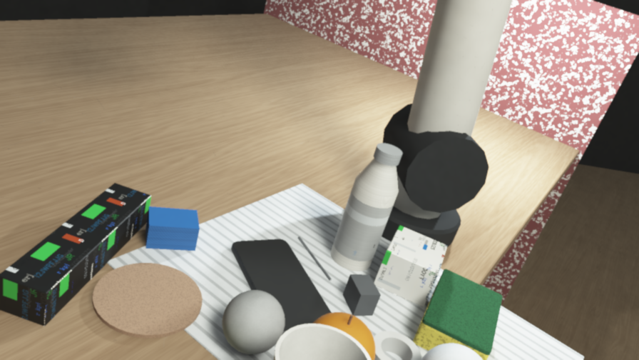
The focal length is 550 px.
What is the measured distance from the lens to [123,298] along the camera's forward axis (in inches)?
20.51

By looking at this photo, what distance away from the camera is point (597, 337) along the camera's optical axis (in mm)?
1996

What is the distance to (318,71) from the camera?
4.450ft

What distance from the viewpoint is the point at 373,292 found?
0.590 metres

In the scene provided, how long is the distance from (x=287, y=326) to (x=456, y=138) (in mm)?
309

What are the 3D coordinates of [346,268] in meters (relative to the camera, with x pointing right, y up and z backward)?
(0.033, -0.105, -0.664)

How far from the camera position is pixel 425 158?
68.6cm

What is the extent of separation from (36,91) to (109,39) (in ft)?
1.087

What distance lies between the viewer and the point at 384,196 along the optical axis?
24.35 inches

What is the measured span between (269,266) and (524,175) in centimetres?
68.4

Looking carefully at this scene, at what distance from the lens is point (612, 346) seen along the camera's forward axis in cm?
197.4

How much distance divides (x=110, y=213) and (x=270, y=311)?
0.210 meters

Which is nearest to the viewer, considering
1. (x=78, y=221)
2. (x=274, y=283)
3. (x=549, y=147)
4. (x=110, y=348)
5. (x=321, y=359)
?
(x=321, y=359)

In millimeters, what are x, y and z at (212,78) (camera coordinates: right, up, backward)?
(-214, 202, -1112)

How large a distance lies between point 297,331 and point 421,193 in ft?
1.119

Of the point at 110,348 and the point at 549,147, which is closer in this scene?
the point at 110,348

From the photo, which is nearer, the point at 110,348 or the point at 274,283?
the point at 110,348

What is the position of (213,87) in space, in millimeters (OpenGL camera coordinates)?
(-205, 178, -1072)

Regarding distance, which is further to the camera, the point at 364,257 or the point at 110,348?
the point at 364,257

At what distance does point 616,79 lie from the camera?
1278mm

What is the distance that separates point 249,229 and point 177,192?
112 mm

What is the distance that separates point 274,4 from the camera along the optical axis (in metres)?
1.729

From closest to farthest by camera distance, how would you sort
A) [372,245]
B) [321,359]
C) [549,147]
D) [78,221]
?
[321,359] → [78,221] → [372,245] → [549,147]
